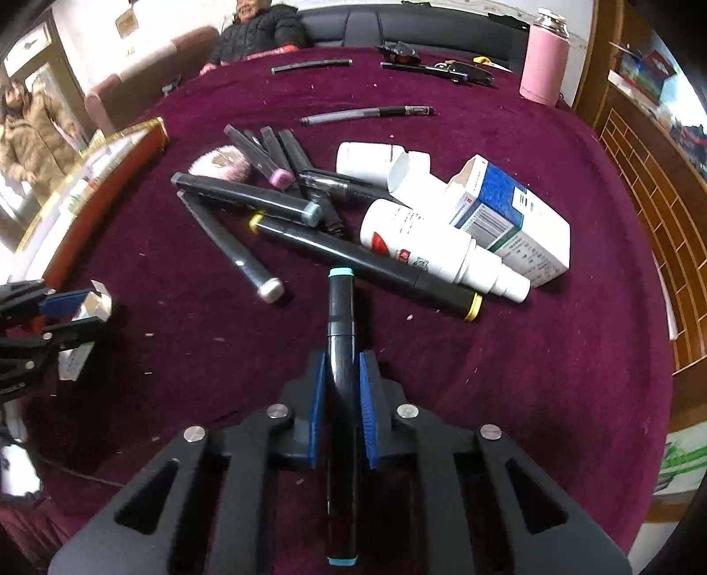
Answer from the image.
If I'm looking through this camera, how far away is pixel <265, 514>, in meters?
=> 0.044
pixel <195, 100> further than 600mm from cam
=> Nope
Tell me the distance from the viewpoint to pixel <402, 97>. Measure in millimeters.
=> 268
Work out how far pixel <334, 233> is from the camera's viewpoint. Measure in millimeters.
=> 161
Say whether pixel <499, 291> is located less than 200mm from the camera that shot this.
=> Yep
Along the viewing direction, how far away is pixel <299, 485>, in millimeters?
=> 106
